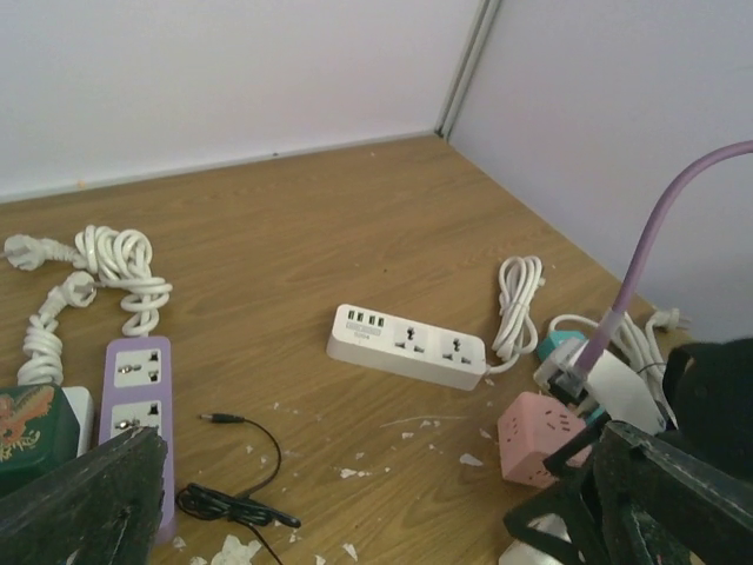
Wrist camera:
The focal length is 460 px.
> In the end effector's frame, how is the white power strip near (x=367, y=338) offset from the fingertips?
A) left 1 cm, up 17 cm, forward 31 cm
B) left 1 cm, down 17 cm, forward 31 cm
B
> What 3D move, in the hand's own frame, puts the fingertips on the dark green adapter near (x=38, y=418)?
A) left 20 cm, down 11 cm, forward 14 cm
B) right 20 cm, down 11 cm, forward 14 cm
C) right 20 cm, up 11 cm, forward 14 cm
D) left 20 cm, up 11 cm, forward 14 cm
A
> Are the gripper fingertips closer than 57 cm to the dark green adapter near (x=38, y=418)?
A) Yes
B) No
A
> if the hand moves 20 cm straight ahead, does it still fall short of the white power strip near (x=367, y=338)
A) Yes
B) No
A
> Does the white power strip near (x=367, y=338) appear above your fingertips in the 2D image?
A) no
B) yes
B
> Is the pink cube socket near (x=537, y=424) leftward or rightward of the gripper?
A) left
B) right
B
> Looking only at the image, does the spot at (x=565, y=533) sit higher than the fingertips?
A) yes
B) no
B
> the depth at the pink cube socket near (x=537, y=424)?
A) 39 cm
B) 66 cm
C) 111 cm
A
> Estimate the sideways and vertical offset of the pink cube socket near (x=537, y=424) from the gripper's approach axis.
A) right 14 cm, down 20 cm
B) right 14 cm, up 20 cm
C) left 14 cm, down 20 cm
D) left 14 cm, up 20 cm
A
